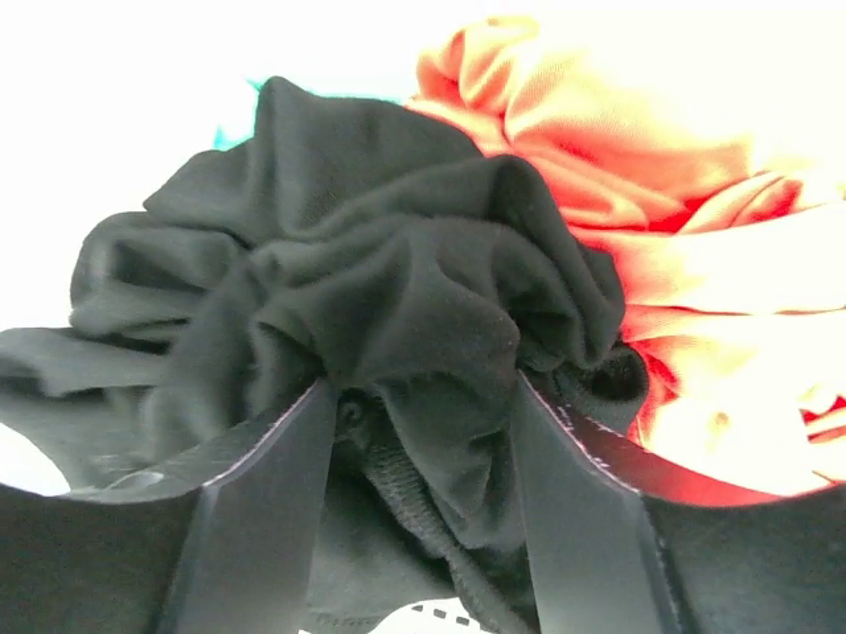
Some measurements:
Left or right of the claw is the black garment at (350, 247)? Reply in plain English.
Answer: The black garment at (350, 247) is positioned to the gripper's left.
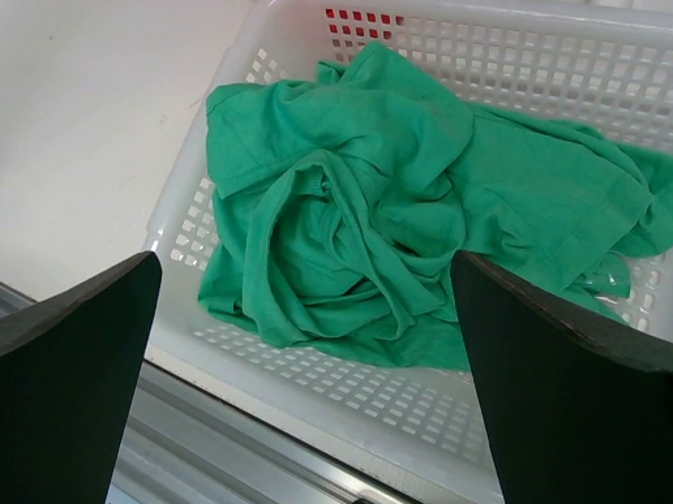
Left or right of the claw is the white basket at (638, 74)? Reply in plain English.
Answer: The white basket at (638, 74) is positioned to the gripper's right.
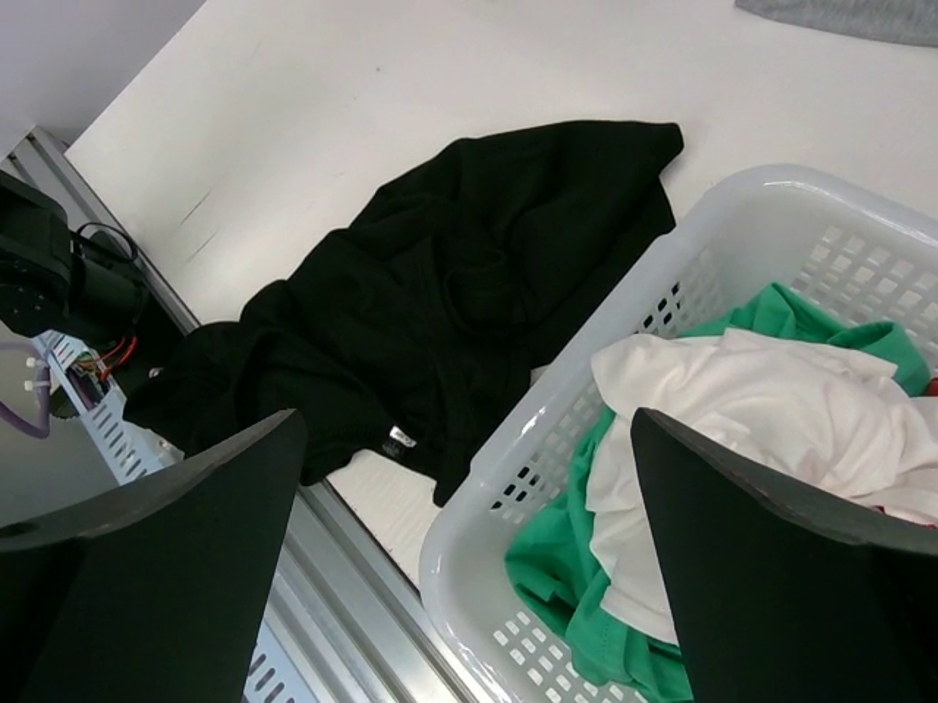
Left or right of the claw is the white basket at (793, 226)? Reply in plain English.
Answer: The white basket at (793, 226) is positioned to the gripper's right.
